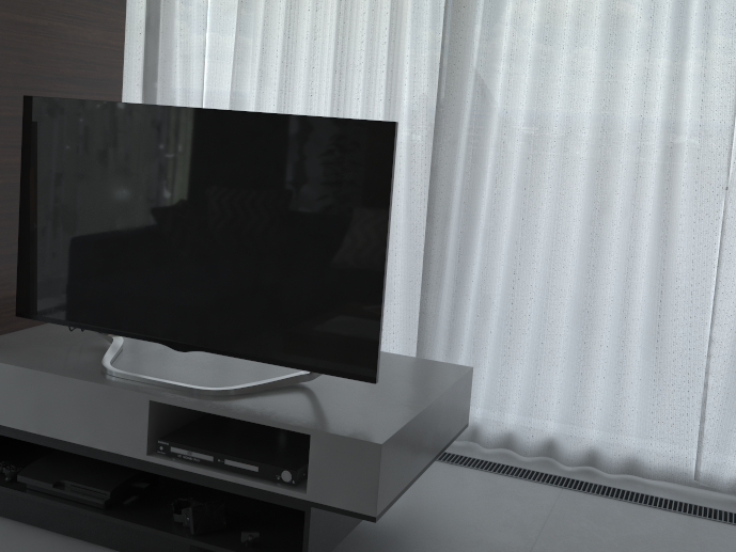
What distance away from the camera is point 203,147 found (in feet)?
8.72

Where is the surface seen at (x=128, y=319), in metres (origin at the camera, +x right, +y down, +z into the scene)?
(-0.72, 0.13, 2.82)

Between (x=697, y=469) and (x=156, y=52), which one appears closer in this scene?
(x=697, y=469)

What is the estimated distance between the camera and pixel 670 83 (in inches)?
134

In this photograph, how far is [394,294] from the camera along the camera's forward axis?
3969 mm

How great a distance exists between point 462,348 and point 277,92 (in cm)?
136

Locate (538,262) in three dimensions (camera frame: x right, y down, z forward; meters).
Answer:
(0.67, -0.06, 3.72)

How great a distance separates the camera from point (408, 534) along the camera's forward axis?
3043mm

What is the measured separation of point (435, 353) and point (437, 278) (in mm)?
312

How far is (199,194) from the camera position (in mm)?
2681

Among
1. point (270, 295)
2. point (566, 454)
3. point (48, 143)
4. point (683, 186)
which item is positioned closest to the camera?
point (270, 295)

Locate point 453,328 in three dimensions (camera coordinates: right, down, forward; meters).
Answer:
(0.34, 0.21, 3.83)

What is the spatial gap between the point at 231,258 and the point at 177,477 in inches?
24.2

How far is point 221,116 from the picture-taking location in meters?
2.62

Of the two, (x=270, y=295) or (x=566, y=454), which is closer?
(x=270, y=295)

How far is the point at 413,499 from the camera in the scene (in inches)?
131

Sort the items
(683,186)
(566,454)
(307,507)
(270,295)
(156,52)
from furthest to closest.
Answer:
(156,52) → (566,454) → (683,186) → (270,295) → (307,507)

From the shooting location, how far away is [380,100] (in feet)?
12.8

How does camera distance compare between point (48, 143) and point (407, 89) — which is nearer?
point (48, 143)

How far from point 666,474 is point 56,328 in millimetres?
2291

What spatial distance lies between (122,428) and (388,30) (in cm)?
203

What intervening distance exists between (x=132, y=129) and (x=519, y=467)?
1.99m

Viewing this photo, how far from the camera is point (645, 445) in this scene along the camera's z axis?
11.9 feet
